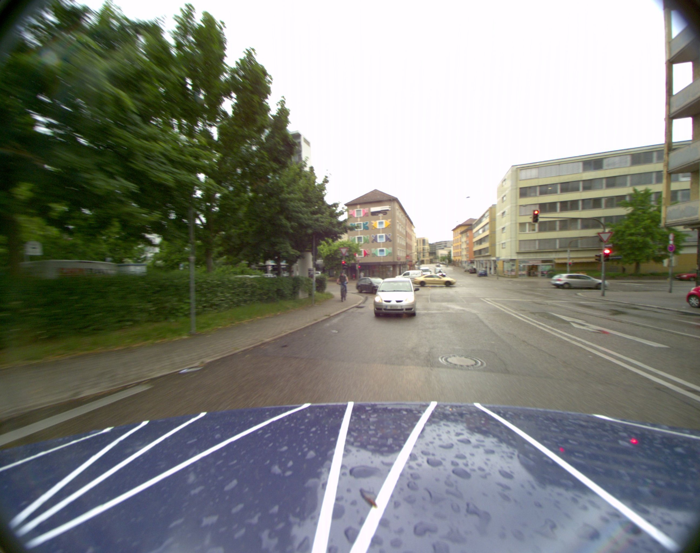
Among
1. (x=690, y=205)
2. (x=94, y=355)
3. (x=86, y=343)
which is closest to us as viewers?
(x=94, y=355)

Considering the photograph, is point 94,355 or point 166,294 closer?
point 94,355

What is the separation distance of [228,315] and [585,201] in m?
53.2

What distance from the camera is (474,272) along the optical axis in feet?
232

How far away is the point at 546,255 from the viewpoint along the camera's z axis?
41.5 meters

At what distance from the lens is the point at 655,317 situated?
9.82 meters

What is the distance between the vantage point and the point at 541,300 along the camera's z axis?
15.2m

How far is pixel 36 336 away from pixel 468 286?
29.4 meters

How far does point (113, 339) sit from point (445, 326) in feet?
30.6

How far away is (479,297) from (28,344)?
19682 mm

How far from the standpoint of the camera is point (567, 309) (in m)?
11.4

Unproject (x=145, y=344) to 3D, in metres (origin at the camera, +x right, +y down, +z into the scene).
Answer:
(-4.89, 1.55, 5.84)

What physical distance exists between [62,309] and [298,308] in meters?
8.10

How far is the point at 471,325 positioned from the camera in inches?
323

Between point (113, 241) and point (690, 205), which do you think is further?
point (690, 205)

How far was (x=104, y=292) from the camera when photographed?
586 centimetres

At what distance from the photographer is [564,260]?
1579 inches

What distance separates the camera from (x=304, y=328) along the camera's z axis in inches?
327

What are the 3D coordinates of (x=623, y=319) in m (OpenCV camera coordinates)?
(10.10, 1.49, 9.14)

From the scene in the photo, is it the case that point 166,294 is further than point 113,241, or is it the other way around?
point 113,241

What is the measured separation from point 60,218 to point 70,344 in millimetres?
3999

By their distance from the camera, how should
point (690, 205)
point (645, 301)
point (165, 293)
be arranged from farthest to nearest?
point (645, 301) > point (690, 205) > point (165, 293)

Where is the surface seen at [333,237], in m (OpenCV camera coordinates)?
(-1.14, -2.67, 15.78)
